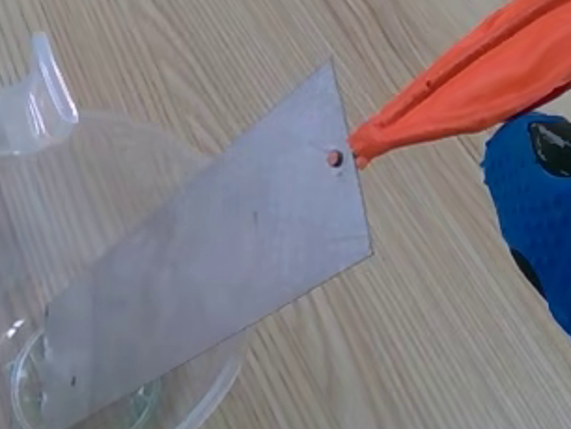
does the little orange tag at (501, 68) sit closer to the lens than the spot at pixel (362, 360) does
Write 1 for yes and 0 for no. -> 1
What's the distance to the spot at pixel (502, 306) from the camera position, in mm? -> 277 mm.
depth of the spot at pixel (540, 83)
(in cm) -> 10.4 cm.
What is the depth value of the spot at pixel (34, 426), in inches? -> 9.3 in.
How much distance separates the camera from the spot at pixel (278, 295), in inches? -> 5.7 in.
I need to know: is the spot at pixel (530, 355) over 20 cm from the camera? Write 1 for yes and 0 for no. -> 1
